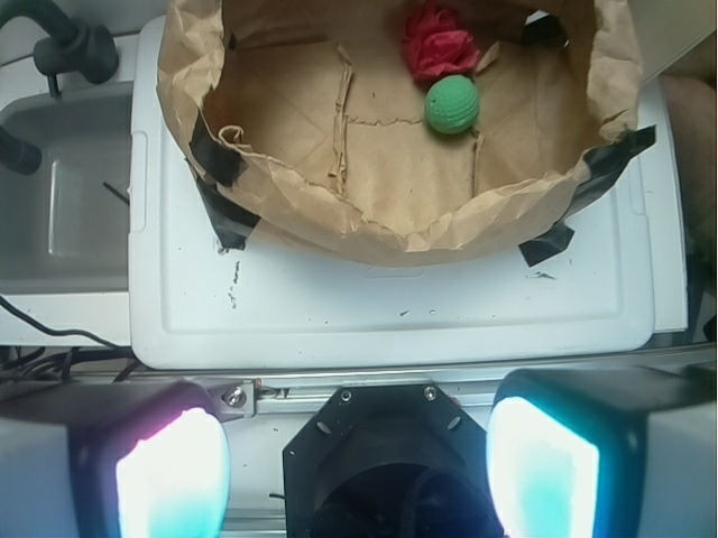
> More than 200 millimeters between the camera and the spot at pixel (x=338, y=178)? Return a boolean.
true
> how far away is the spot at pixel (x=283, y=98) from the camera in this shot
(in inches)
11.3 inches
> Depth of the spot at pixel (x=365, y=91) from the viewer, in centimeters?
29.0 centimeters
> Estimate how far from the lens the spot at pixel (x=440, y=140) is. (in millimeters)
286 millimeters
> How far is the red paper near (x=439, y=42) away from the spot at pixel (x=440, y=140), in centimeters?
6.9 centimeters
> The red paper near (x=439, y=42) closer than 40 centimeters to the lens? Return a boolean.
true
